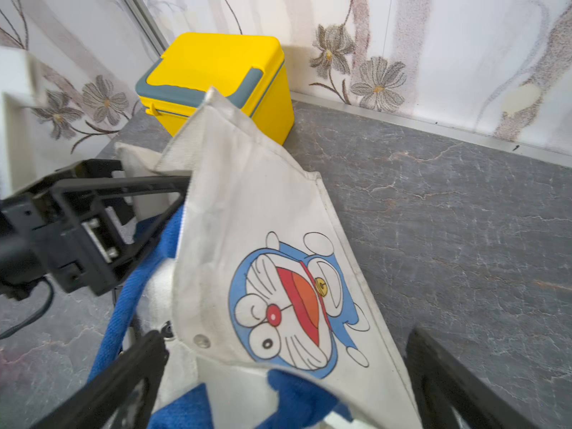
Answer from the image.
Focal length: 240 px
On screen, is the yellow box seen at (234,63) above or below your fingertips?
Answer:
Above.
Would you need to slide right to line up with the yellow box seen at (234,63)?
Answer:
No.
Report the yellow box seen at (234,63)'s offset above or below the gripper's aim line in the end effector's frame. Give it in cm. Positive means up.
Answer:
10.8
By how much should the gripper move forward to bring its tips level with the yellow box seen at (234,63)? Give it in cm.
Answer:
34.4
